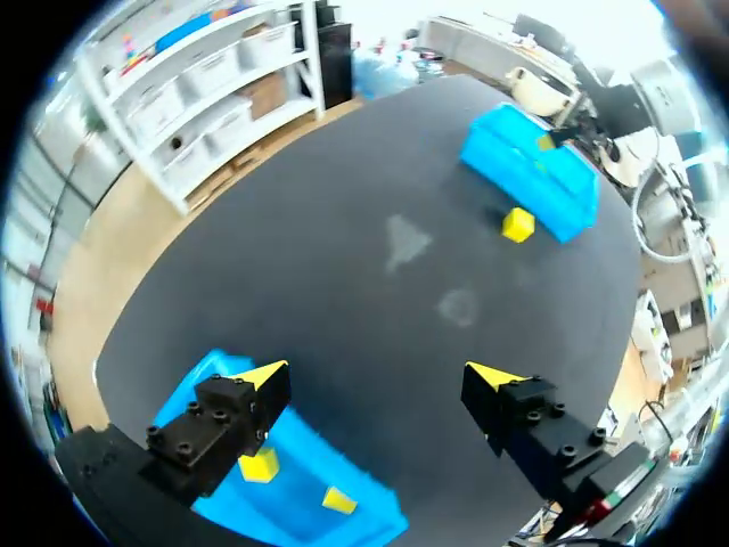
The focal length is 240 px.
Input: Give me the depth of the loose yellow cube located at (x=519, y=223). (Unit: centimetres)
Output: About 26.3 cm
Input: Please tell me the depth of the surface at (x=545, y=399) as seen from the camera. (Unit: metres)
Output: About 0.063 m
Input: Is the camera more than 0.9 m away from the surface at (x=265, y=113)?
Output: Yes
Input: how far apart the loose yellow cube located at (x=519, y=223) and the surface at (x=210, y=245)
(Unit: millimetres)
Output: About 410 mm
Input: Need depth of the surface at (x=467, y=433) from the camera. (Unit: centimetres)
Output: About 20.8 cm
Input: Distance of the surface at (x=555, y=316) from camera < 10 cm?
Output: No
